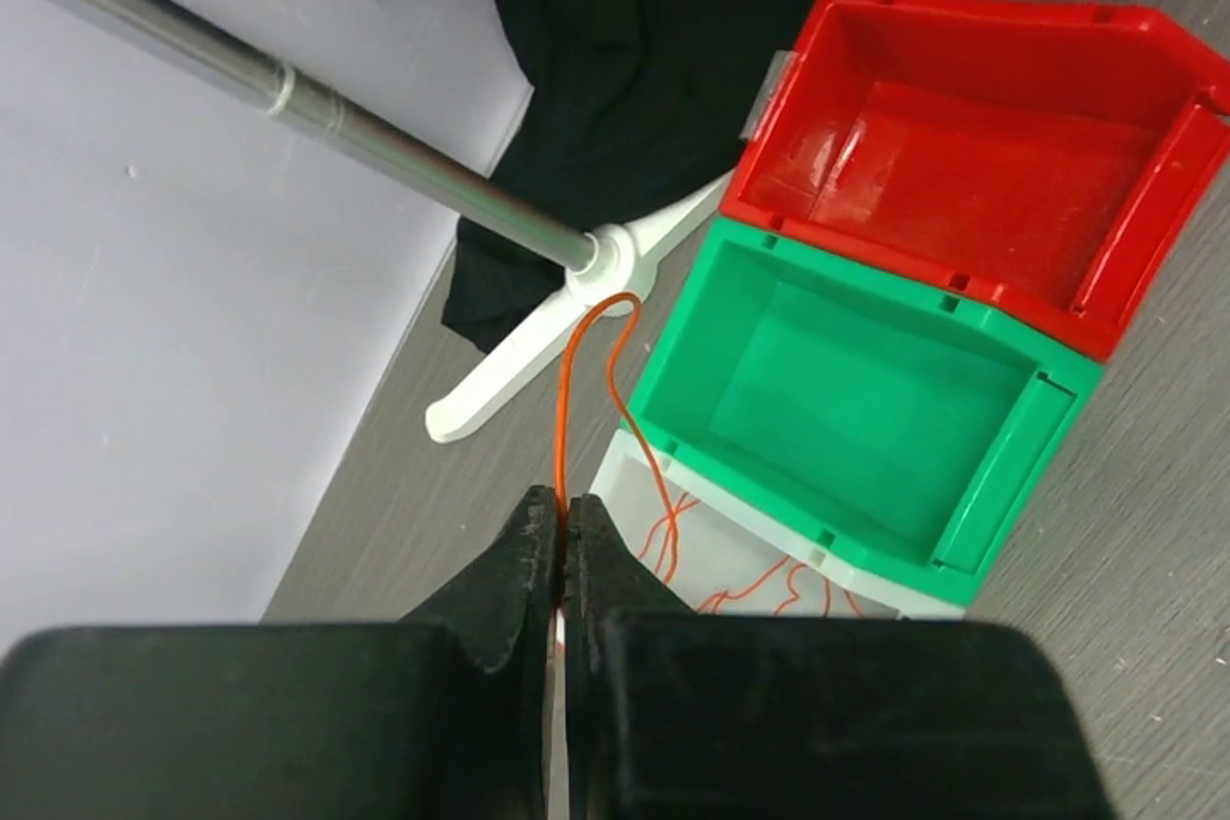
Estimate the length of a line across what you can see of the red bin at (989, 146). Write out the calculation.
Real size ≈ 18.1 cm
Opposite edges: (792, 55), (1190, 210)
Size in the image = √((1190 - 792)² + (210 - 55)²) = 427 px
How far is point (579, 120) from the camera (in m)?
0.49
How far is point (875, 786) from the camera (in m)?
0.03
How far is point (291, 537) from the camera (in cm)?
70.0
